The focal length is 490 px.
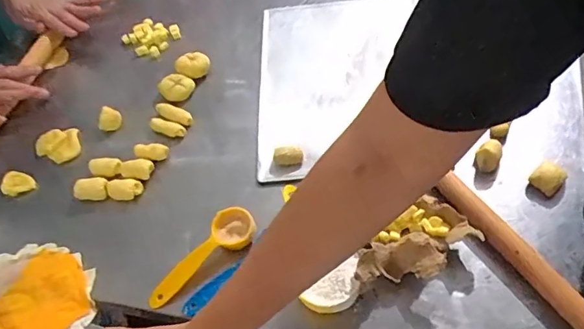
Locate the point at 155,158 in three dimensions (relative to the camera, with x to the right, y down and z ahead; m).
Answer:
(-0.179, -0.007, 0.661)

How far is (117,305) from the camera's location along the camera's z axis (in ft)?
1.814

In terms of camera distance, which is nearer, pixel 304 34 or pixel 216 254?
pixel 216 254

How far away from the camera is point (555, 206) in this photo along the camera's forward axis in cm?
54.2

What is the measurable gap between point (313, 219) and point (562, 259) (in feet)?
1.040

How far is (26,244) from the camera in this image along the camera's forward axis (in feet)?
1.984

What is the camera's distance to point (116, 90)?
0.779m

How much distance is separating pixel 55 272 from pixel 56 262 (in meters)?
0.014

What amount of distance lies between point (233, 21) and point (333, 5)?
0.548 feet

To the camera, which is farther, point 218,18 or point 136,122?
point 218,18

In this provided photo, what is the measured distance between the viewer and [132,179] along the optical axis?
0.630 metres

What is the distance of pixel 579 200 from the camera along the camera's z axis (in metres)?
0.537

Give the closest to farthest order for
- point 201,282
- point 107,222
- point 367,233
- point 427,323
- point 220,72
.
point 367,233 → point 427,323 → point 201,282 → point 107,222 → point 220,72

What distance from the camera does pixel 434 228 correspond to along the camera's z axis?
1.712 ft

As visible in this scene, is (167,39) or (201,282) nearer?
(201,282)

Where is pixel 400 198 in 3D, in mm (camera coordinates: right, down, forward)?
(83, 26, 363)

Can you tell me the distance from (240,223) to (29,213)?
281mm

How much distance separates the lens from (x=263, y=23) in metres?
0.809

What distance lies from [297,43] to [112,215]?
14.64 inches

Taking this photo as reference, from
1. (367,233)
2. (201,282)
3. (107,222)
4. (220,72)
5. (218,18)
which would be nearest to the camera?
(367,233)

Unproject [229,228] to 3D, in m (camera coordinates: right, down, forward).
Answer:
(-0.071, 0.075, 0.567)

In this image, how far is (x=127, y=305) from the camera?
54.8 centimetres

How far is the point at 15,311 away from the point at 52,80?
360 millimetres
